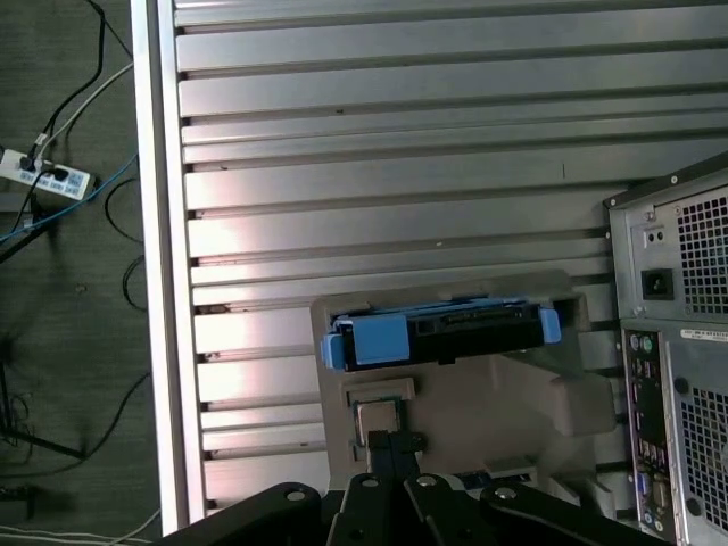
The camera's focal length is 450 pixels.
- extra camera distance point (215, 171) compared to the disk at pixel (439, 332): 0.161 metres
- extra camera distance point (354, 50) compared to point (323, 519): 0.279 metres
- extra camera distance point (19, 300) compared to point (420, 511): 1.084 metres
